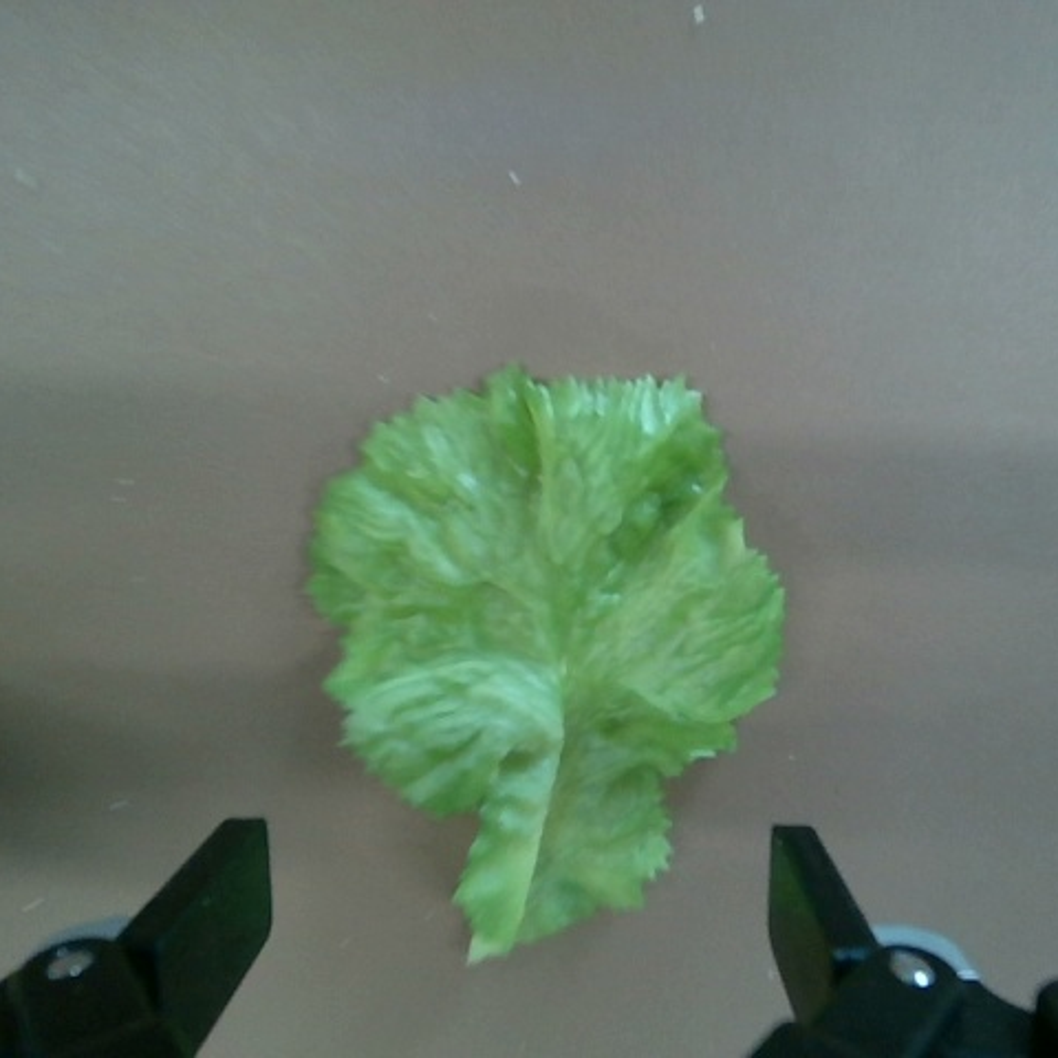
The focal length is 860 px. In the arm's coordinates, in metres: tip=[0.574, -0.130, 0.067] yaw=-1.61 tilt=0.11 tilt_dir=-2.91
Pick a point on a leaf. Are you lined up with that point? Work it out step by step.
Leaf: pixel (545, 640)
Going straight down, the gripper lands at: (531, 725)
Error right in the picture ≈ 0.004 m
Error up in the picture ≈ 0.018 m
Picture right, in the arm's axes = (cos(yaw), sin(yaw)) = (cos(-1.61), sin(-1.61)) = (-0.039, -0.999)
Picture up, in the arm's axes = (-sin(yaw), cos(yaw)) = (0.999, -0.039)
Move = error right × picture right + error up × picture up = 0.004 × (-0.039, -0.999) + 0.018 × (0.999, -0.039) = (0.018, -0.005) m
Goal = tip + move = (0.574, -0.130) + (0.018, -0.005) = (0.592, -0.135) m
Distance to move = √(0.018² + (-0.005)²) = 0.019 m
Lined up (within 0.02 m)? 0.019 < 0.02, so yes
